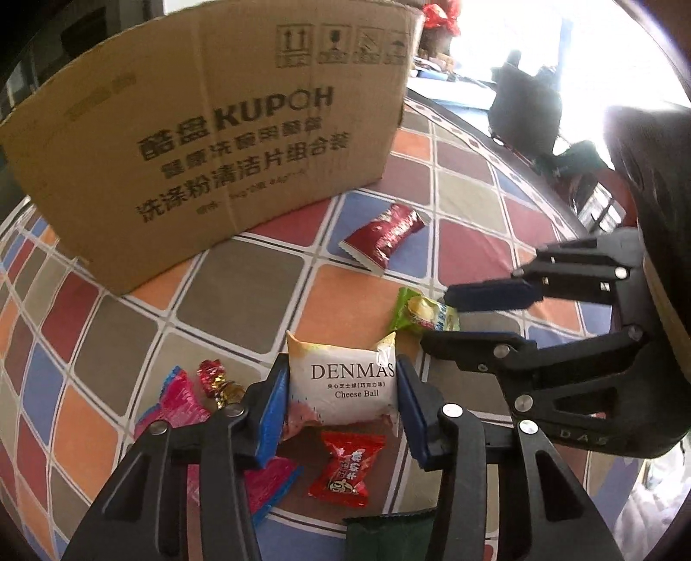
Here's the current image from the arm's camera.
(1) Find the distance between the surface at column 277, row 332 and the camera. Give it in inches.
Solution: Somewhere near 5.6 in.
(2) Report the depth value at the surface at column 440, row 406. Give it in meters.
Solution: Around 0.082 m.
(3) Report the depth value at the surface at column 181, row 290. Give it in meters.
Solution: The camera is 0.148 m from the surface at column 181, row 290.
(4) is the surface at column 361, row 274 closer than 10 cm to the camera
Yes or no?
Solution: no
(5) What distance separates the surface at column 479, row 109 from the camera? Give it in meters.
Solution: The surface at column 479, row 109 sits about 2.217 m away.
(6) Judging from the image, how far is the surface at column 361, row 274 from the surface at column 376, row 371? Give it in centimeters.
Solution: The distance is about 7.4 cm.
